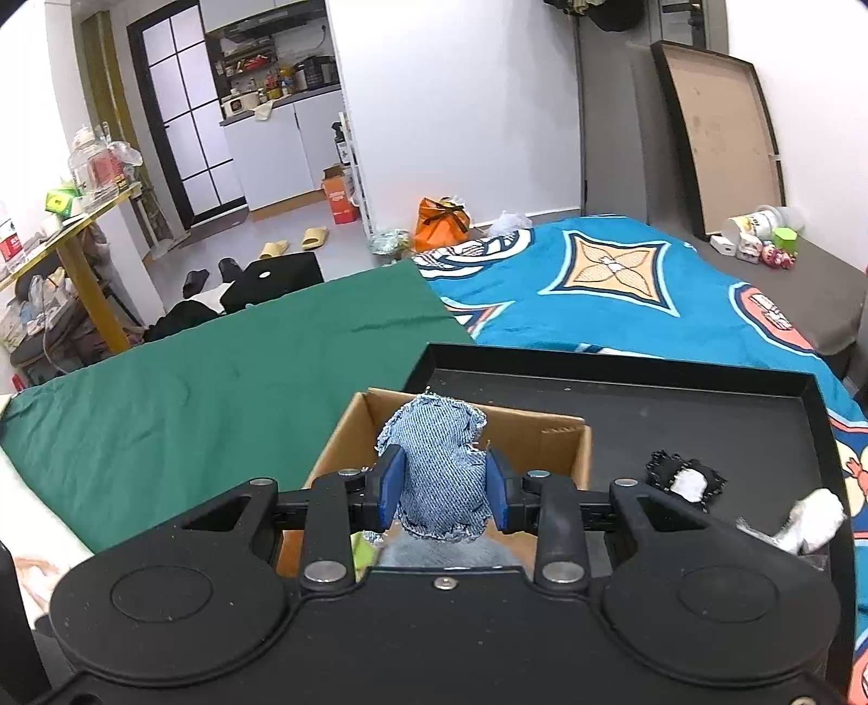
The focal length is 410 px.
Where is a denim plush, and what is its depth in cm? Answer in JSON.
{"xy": [444, 505], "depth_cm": 12.9}
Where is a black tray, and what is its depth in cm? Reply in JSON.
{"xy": [758, 427], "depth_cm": 28.4}
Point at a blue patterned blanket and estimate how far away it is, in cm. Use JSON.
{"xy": [601, 282], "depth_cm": 50.5}
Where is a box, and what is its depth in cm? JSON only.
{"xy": [345, 211], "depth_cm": 196.7}
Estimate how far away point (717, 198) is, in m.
0.61
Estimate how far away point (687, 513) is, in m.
0.07
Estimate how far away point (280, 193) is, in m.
2.35
